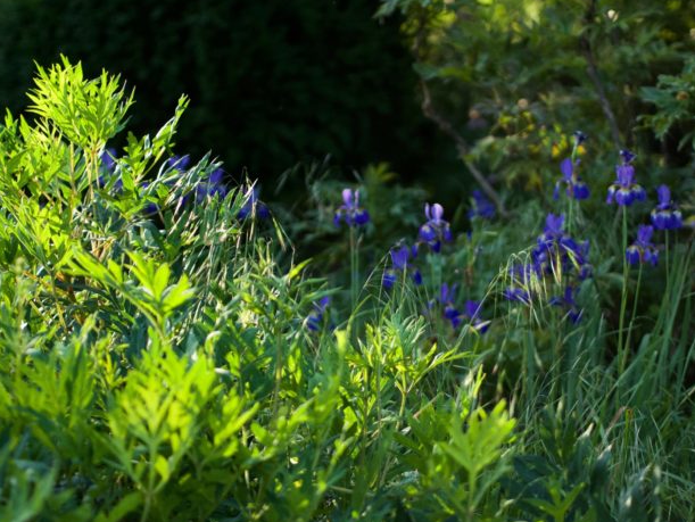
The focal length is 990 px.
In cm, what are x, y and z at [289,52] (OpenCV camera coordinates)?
(-30, -107, 510)

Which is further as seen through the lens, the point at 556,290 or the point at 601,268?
the point at 601,268

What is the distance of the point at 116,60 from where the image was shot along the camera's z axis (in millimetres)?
4907

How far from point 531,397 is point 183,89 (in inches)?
114

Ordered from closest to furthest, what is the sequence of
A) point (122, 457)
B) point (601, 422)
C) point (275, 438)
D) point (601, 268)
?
1. point (122, 457)
2. point (275, 438)
3. point (601, 422)
4. point (601, 268)

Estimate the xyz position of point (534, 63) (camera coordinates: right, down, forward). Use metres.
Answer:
(0.88, -0.94, 4.72)

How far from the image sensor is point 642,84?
489cm

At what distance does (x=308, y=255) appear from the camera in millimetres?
5134

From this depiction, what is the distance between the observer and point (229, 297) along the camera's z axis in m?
2.09

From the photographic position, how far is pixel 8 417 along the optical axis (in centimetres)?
151

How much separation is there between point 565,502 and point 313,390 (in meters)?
0.48

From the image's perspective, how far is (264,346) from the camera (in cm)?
189

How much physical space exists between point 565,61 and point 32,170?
2.80 metres

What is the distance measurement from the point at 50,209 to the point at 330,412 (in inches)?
32.5

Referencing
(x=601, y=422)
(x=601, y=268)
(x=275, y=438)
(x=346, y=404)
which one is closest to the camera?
(x=275, y=438)

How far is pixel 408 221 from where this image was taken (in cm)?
467

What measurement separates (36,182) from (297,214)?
3.39 metres

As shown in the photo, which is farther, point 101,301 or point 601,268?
point 601,268

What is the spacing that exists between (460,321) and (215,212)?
1.38 m

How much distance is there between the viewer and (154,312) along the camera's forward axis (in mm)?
1552

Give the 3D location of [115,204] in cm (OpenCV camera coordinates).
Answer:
(-48, -12, 203)

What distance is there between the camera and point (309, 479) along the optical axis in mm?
1594

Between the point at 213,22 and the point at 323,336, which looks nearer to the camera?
the point at 323,336
